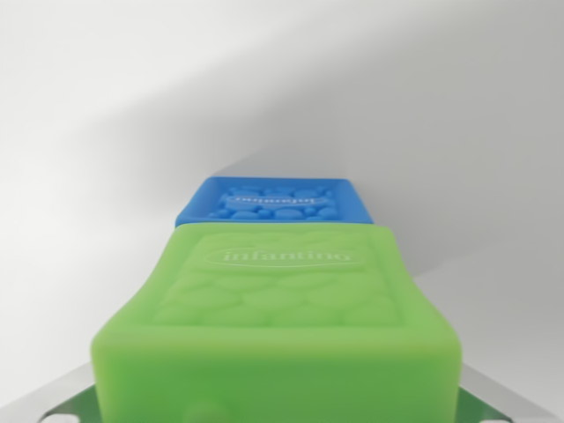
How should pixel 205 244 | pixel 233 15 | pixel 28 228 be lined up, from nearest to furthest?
pixel 205 244 → pixel 233 15 → pixel 28 228

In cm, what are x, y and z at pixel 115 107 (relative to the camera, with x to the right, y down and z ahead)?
(-6.0, -3.7, 15.7)

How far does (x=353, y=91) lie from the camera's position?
0.15 meters

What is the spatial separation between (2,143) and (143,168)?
5.0 centimetres

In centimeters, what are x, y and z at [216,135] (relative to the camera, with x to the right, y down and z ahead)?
(-2.6, -2.8, 16.0)

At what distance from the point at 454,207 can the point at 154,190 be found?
11.2cm

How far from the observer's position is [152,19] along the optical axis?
14.9cm

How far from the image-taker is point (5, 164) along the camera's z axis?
163mm

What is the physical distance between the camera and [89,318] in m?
0.18

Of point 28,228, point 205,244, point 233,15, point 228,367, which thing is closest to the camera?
point 228,367

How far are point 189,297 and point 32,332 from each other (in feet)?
0.47

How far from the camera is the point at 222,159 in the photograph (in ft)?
0.53

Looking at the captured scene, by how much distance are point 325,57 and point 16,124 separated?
0.11m

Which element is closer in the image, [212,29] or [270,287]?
[270,287]

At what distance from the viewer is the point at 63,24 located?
149mm

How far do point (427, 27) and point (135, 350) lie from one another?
13.6cm

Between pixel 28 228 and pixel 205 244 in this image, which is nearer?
pixel 205 244

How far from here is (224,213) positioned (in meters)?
0.13

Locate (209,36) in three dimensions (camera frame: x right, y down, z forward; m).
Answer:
(-0.027, -0.059, 0.150)

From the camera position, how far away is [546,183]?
0.16m

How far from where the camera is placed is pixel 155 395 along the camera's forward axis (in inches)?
2.61

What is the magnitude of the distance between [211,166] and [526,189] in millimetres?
116

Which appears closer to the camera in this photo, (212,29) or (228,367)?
(228,367)
